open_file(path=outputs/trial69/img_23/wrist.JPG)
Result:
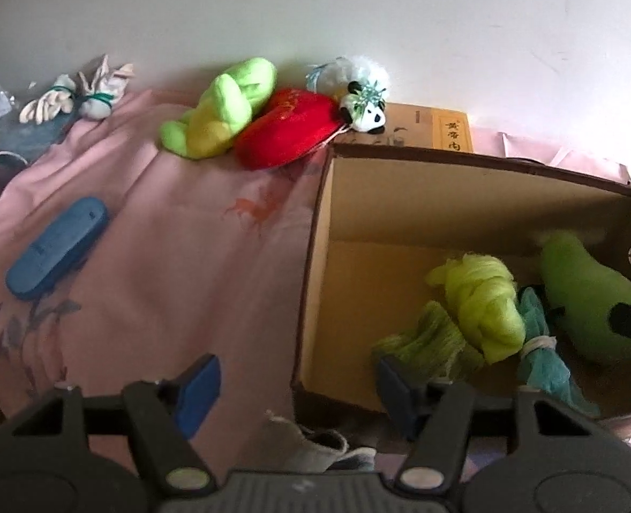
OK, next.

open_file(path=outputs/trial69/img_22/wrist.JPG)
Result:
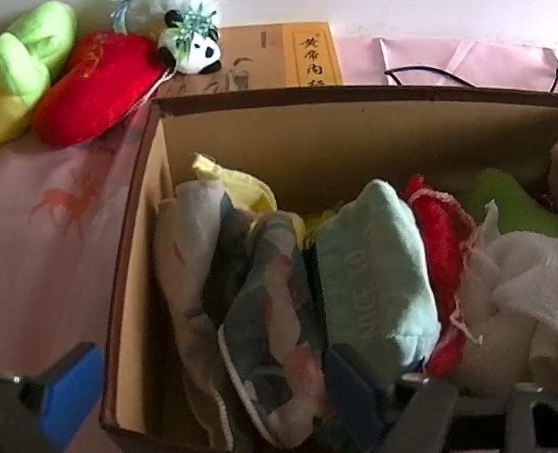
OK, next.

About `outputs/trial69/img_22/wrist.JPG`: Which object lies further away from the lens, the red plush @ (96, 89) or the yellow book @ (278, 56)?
The yellow book.

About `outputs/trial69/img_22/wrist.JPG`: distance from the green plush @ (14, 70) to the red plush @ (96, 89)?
Roughly 7.9 cm.

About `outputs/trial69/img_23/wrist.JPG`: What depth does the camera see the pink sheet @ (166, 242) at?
Roughly 40.7 cm.

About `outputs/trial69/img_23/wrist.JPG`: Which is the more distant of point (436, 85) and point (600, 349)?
Point (436, 85).

